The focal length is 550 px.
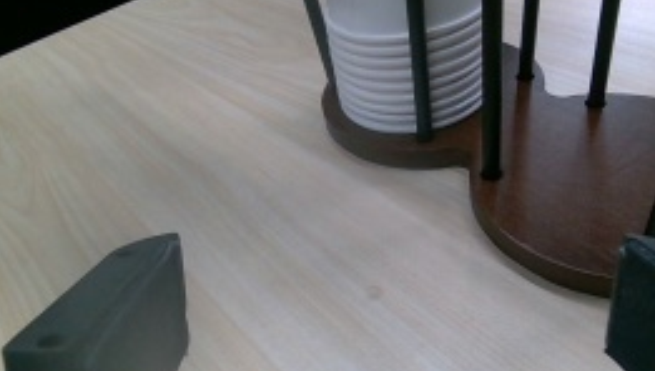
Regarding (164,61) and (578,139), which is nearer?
(578,139)

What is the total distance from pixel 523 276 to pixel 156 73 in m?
0.277

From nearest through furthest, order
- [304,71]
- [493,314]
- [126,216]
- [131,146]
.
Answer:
[493,314], [126,216], [131,146], [304,71]

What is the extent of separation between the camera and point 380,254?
0.203m

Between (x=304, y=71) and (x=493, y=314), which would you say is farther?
(x=304, y=71)

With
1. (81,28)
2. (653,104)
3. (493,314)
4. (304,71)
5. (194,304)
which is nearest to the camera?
(493,314)

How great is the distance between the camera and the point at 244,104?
313 mm

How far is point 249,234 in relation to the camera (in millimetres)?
227

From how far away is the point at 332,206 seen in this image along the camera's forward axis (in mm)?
230

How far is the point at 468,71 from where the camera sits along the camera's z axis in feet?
0.746

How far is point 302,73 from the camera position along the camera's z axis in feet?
1.075

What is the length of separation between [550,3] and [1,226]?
1.083 feet

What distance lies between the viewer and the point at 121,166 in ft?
0.940

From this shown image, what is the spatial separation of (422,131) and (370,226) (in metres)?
0.047

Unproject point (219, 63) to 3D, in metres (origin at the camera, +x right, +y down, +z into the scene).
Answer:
(-0.069, -0.078, 0.360)

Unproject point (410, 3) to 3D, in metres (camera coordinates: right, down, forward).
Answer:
(0.030, -0.064, 0.197)

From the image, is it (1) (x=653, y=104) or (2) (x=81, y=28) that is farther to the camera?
(2) (x=81, y=28)

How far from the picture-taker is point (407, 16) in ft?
0.664

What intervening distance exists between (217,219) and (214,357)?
7.2 centimetres

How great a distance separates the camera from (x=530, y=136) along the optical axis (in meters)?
0.223

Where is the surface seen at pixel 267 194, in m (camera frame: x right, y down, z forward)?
(-0.027, 0.004, 0.245)

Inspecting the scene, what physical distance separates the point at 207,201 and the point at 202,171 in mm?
25

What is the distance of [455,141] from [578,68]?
9.6 centimetres
